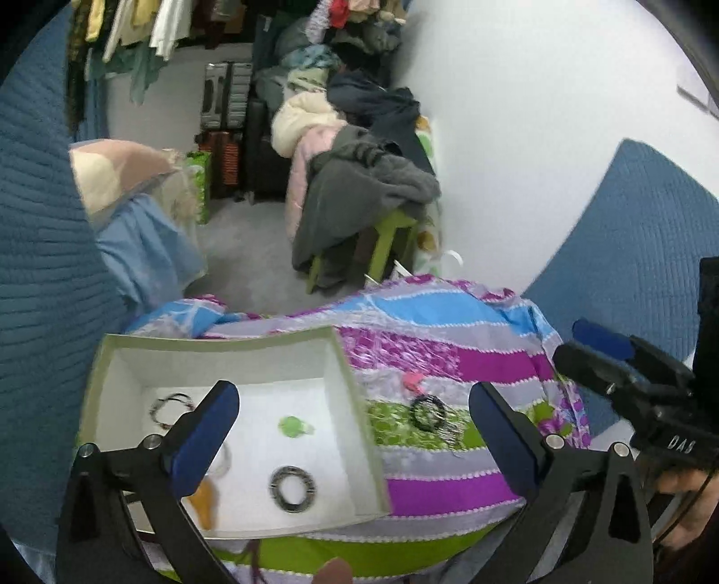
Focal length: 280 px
If you measured straight from the pink clip at (414, 381) to the clothes-heaped green stool at (382, 237) with a ruler, what would you get? 50.2 cm
The clothes-heaped green stool at (382, 237) closer than 200 cm to the lens? Answer yes or no. yes
Find out if the striped cloth at (449, 351) is farther than 24 cm from the camera
Answer yes or no. yes
I'd like the distance from the camera to the pink clip at (414, 381). 35.6 cm
Is the green clip at (293, 426) nearer the camera than the white open box at (346, 382), or is it the reverse? the white open box
